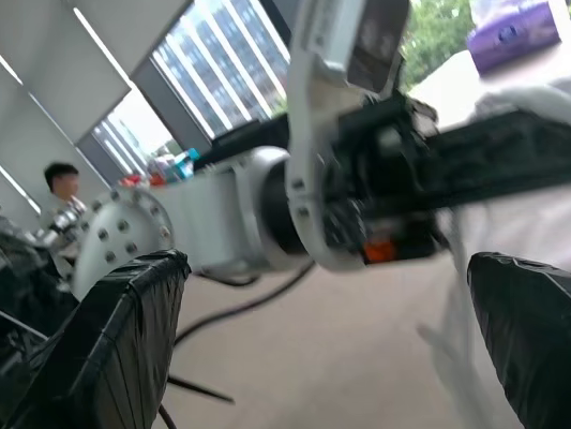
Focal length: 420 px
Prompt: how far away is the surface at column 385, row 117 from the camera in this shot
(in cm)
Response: 15.1cm or so.

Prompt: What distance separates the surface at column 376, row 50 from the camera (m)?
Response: Roughly 0.166m from the viewpoint.

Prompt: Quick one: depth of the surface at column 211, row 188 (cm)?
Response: That's 20.0cm.

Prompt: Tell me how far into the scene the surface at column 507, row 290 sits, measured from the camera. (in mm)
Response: It's about 83mm away.

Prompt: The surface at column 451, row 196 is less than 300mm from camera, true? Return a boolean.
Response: True

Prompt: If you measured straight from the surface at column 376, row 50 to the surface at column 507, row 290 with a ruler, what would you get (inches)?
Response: My estimate is 4.5in.

